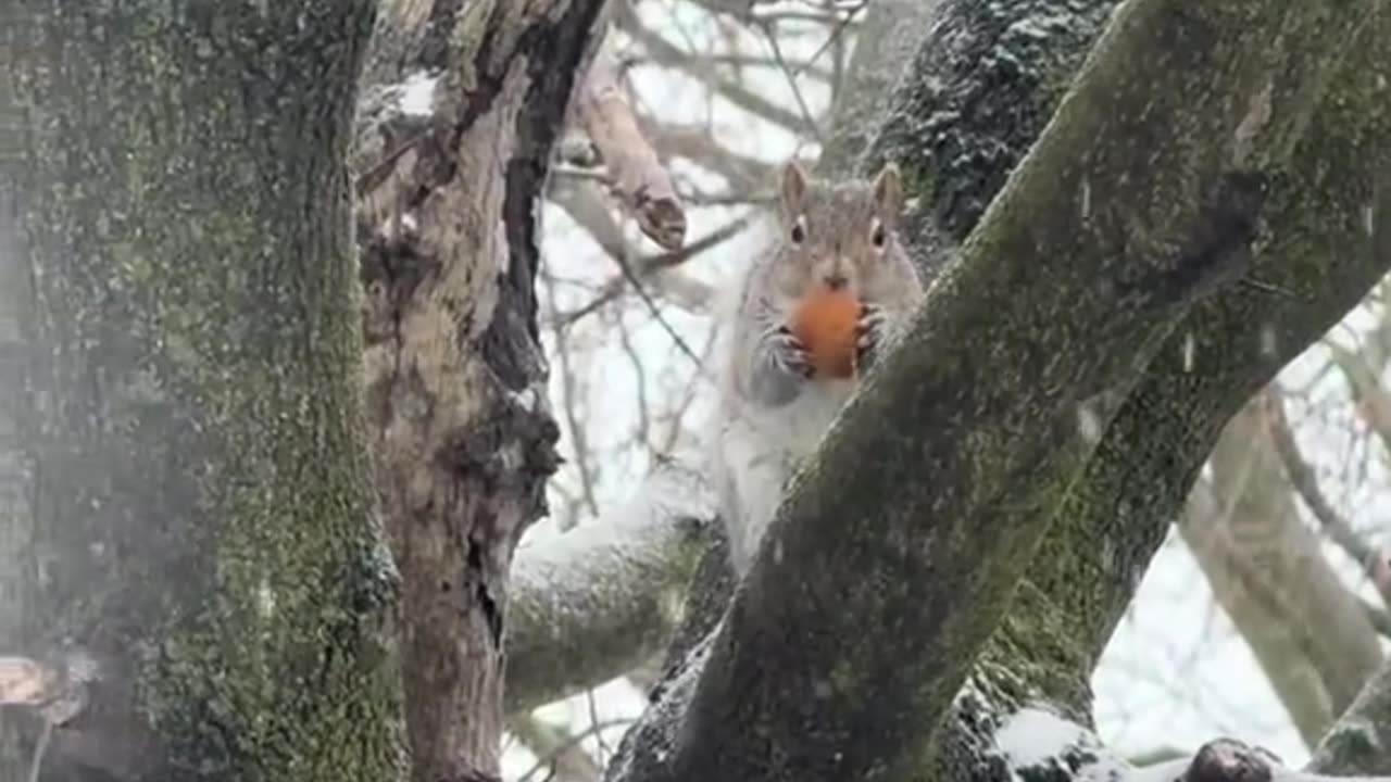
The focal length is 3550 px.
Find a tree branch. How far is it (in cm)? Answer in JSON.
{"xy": [604, 590], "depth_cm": 212.1}
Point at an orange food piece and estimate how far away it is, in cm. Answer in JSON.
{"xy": [828, 330], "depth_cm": 174.8}
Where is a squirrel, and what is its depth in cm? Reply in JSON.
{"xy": [804, 337], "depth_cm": 175.2}
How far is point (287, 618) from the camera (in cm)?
139.3
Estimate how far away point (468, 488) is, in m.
1.71
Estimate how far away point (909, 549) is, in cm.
135.0
